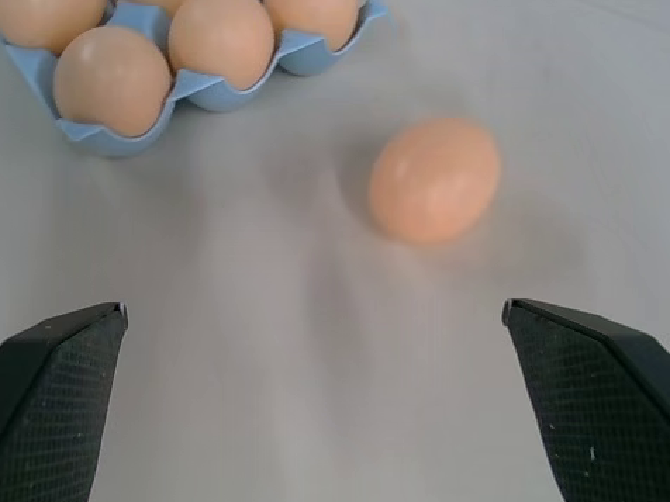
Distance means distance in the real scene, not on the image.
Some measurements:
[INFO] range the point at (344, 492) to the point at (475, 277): 0.088 metres.
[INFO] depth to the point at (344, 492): 0.148 metres.
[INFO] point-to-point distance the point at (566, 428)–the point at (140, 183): 0.180 metres.
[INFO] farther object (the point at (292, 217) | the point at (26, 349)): The point at (292, 217).
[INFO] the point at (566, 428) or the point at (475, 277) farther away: The point at (475, 277).
